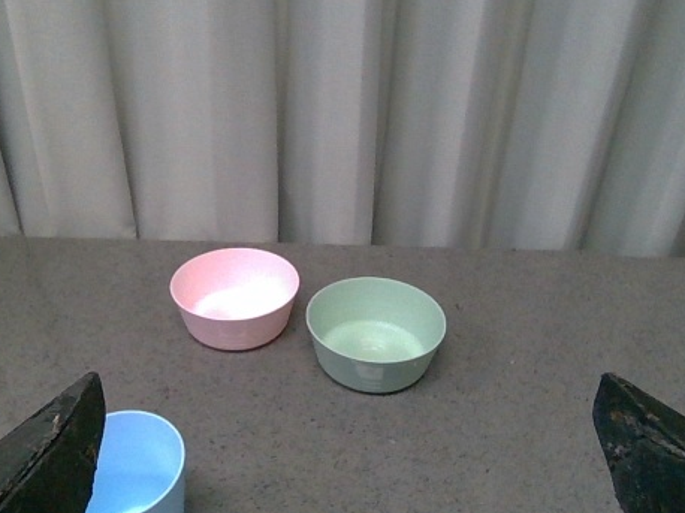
Input: Out of pixel column 74, row 471 and pixel column 12, row 337, which one is the farther away?
Output: pixel column 12, row 337
Input: camera to pixel column 594, row 97 distance pls
Output: 643 mm
Input: distance from camera to pixel column 250, row 455?
Output: 437 mm
Input: Say the depth of pixel column 551, row 53.
Output: 646 mm
Input: what depth is pixel column 249, row 33 at
Output: 590 mm
Input: is the camera less than 860 mm away from pixel column 624, row 292
Yes or no?
Output: yes
